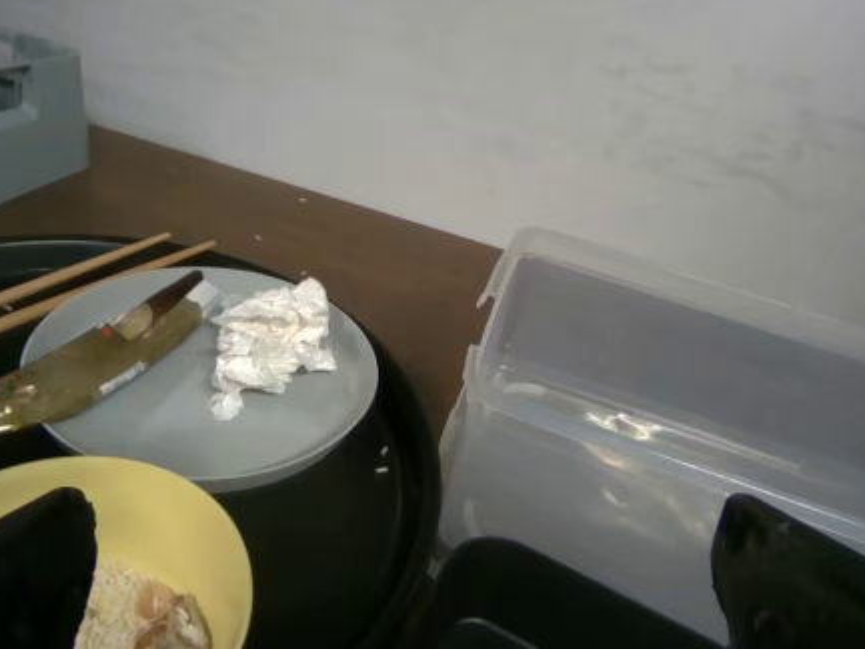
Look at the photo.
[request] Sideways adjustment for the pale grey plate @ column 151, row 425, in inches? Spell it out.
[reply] five inches left
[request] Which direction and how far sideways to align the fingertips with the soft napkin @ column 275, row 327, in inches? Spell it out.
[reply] three inches left
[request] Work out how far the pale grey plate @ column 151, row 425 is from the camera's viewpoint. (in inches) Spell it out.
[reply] thirteen inches
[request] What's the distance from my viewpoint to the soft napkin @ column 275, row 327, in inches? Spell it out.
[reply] fifteen inches
